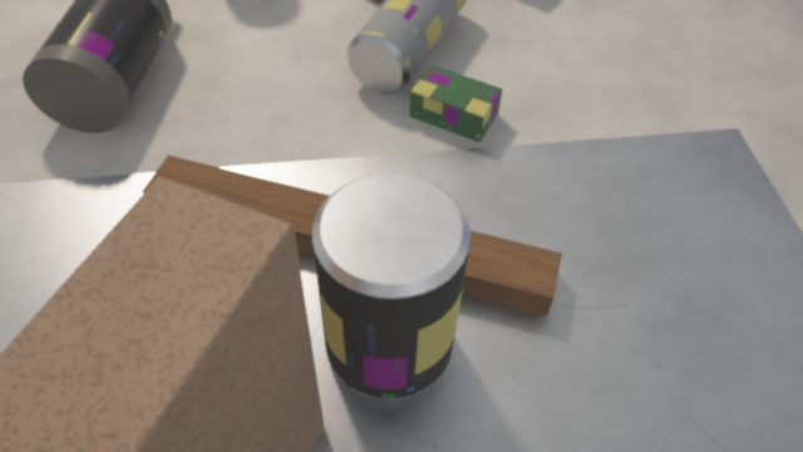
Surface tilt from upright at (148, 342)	90 degrees
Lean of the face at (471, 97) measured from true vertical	90 degrees
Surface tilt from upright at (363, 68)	0 degrees
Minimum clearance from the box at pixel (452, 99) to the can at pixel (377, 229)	145mm
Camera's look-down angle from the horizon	51 degrees
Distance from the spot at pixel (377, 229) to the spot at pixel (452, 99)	214mm
